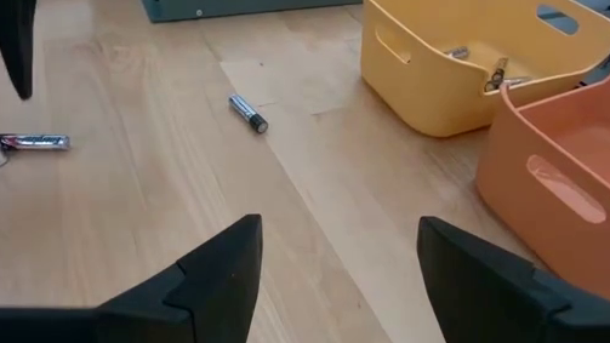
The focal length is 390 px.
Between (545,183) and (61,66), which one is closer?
(545,183)

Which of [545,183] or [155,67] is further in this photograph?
[155,67]

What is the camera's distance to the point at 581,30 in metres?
0.34

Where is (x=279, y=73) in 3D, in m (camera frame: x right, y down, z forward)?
(-0.023, -0.090, 0.357)

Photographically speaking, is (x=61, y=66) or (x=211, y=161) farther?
(x=61, y=66)

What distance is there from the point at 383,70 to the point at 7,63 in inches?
10.02

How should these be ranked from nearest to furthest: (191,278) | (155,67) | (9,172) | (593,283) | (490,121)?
(191,278)
(593,283)
(9,172)
(490,121)
(155,67)

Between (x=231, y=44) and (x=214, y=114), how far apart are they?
111 millimetres

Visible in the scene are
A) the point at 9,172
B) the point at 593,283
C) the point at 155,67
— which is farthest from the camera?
the point at 155,67

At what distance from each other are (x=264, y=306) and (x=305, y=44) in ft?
0.91

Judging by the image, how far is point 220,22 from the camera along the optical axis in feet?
1.35

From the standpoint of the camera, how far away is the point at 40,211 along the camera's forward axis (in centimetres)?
23.0

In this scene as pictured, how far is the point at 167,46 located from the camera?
14.40 inches

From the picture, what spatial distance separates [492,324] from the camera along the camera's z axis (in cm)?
7.2

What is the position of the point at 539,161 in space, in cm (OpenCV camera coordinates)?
(13.2, -0.6, 22.0)

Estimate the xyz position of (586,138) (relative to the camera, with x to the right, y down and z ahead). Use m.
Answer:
(0.240, -0.028, 0.332)

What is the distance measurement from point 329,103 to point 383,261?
0.15 m

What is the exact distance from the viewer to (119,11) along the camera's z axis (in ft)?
1.32

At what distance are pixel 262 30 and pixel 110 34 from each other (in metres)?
0.15

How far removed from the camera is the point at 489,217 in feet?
0.87

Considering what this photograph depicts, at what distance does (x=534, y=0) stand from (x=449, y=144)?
19.4 centimetres

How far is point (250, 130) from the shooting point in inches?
11.78

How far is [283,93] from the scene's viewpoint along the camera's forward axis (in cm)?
33.6
